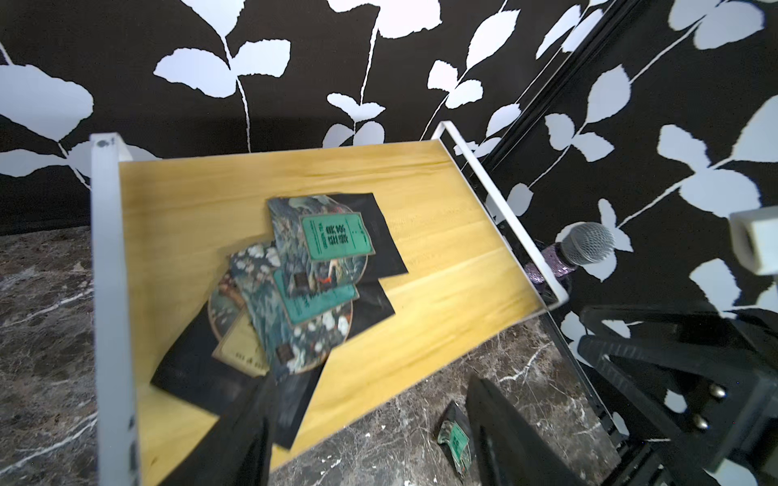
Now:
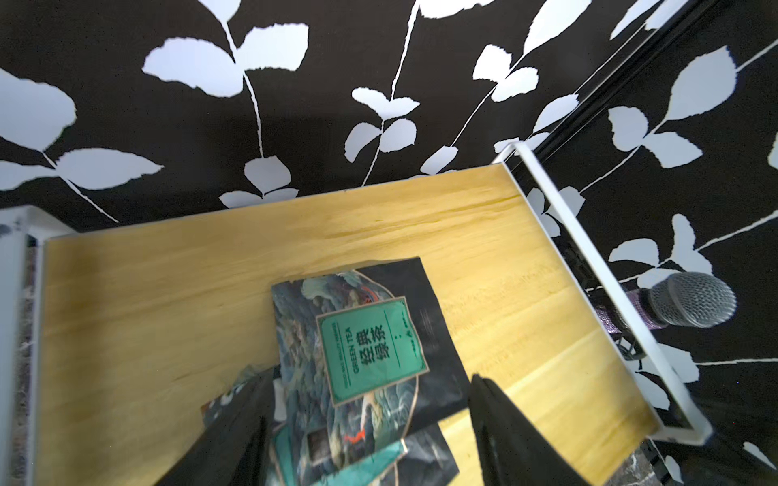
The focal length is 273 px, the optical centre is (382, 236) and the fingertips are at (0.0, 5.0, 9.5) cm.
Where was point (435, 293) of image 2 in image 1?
[382, 214]
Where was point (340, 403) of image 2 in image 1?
[315, 261]
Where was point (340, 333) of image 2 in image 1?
[314, 226]
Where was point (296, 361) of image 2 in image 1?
[285, 238]
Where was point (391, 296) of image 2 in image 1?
[350, 211]
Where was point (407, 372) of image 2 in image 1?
[360, 251]
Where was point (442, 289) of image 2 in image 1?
[388, 213]
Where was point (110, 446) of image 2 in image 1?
[168, 277]
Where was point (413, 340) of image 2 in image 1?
[365, 235]
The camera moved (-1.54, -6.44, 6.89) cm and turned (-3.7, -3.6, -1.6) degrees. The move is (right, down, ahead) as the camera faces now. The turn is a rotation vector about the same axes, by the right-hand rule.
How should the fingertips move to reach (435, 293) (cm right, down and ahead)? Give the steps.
Match in image 1: (382, 214)
Lens distortion: small
With the camera's turn undone = (382, 214) rotated by (3.7, 3.6, 1.6) degrees = (400, 196)
Shift in y = 196 - 293 = -97 px
Pixels from centre = 196 - 236 = -40 px
Depth = (focal length * move down - pixels from centre * move ahead) / shift = (273 * (-6.44) - (-40) * 6.89) / (-97) = (-1758.12 - (-275.6)) / (-97) = -1482.52 / (-97) = 15.3 cm
Right of the camera ~ 3.0 cm
Down from the camera ~ 3.0 cm
From the fingertips = (right, down, depth) - fingertips = (3.0, 3.0, 15.3) - (0.0, 5.0, 9.5) = (3.0, -2.0, 5.8) cm
Between the fingers? no
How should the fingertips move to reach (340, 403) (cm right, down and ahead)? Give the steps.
Match in image 1: (315, 261)
Lens distortion: small
With the camera's turn undone = (315, 261) rotated by (3.7, 3.6, 1.6) degrees = (333, 241)
Shift in y = 241 - 403 = -162 px
Pixels from centre = 241 - 236 = 5 px
Depth = (focal length * move down - pixels from centre * move ahead) / shift = (273 * (-6.44) - 5 * 6.89) / (-162) = (-1758.12 - 34.45) / (-162) = -1792.57 / (-162) = 11.1 cm
Right of the camera ~ -1.7 cm
Down from the camera ~ 6.4 cm
From the fingertips = (right, down, depth) - fingertips = (-1.7, 6.4, 11.1) - (0.0, 5.0, 9.5) = (-1.7, 1.4, 1.6) cm
Between the fingers? maybe
